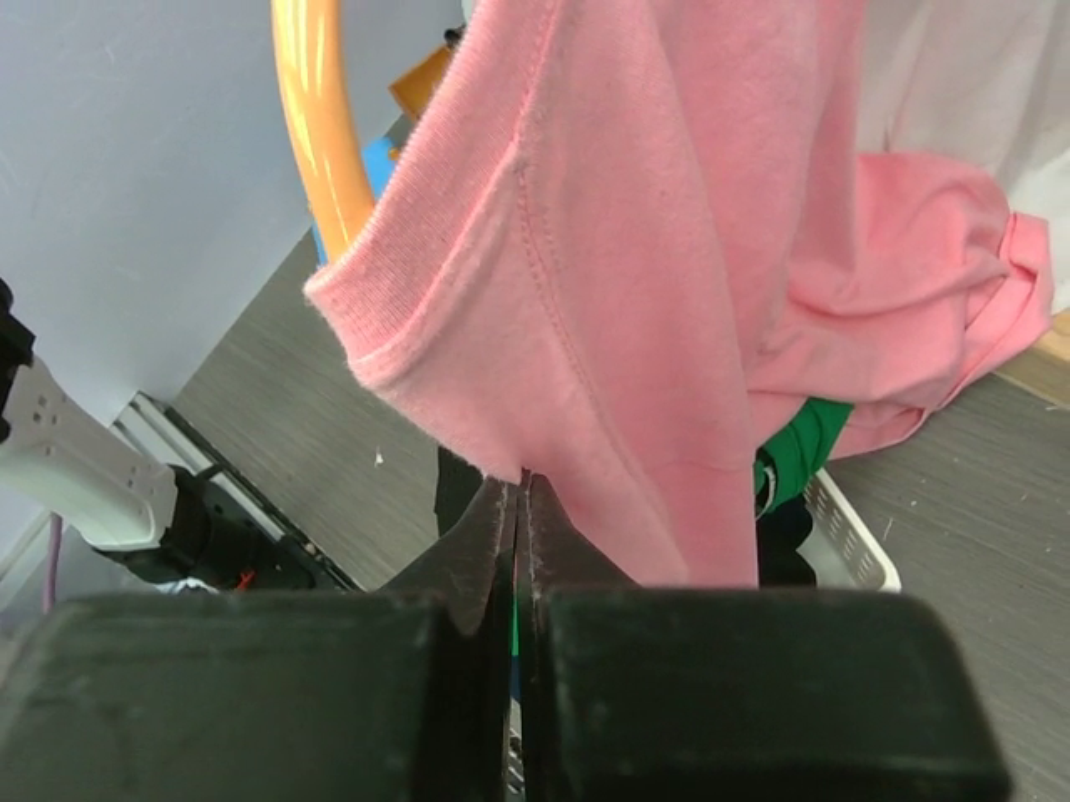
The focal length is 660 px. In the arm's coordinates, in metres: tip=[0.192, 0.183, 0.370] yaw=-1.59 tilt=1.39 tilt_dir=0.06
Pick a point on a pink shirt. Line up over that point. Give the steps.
Pink shirt: pixel (632, 246)
Going straight down, the gripper lands at: (516, 486)
Gap right in the image: about 0.033 m
Gap up in the image: about 0.052 m
Image right, in the arm's axes = (cos(yaw), sin(yaw)) = (cos(-1.59), sin(-1.59)) = (-0.019, -1.000)
Image up, in the arm's axes = (-sin(yaw), cos(yaw)) = (1.000, -0.019)
Move = gap right * image right + gap up * image up = 0.033 * (-0.019, -1.000) + 0.052 * (1.000, -0.019) = (0.051, -0.034) m
Goal = tip + move = (0.192, 0.183) + (0.051, -0.034) = (0.243, 0.149) m
Distance to move = sqrt(0.051^2 + (-0.034)^2) = 0.061 m
Lined up before the move (within 0.02 m)? 0.061 >= 0.02, so no
